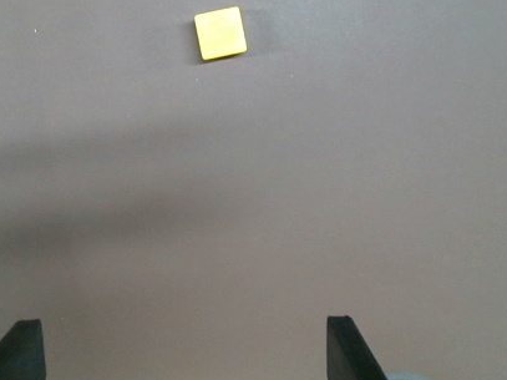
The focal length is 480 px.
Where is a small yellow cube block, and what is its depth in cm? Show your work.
Pixel: (221, 33)
Edges: (216, 10), (225, 56)
Size in the image = √((225 − 216)² + (56 − 10)²) = 47 px
Physical size ≈ 5.1 cm
Depth = focal length × physical size ÷ size in the image = 480 × 5.1 ÷ 47 = 52.1 cm
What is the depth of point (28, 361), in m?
0.138
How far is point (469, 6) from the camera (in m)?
0.564
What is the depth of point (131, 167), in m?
0.600
